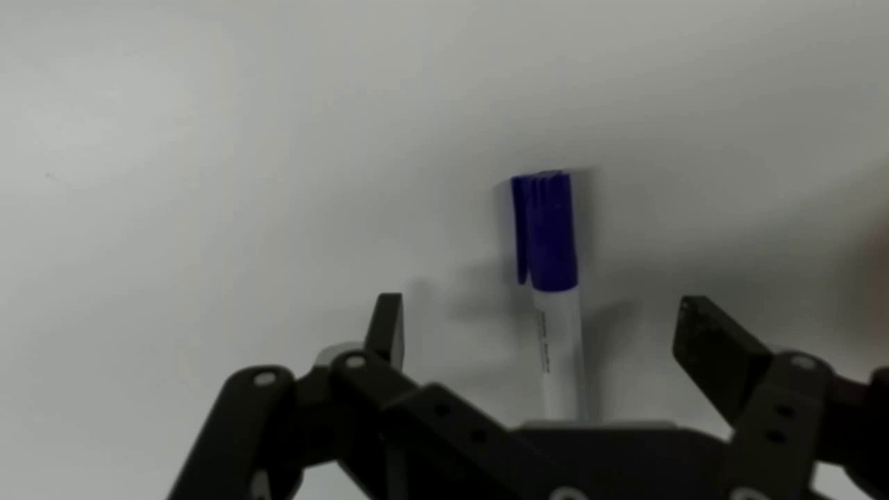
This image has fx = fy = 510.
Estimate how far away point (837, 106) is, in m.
0.155
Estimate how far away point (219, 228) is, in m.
0.185
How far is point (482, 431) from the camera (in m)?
0.087
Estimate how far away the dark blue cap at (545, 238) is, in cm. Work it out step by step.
Actual size ~ 3.8 cm
Opposite edges: (540, 173), (549, 291)
Size in the image = sqrt((549 - 540)**2 + (291 - 173)**2) = 118 px
Distance from the camera = focal length * actual size / size in the image = 510 * 3.8 / 118 = 16.4 cm
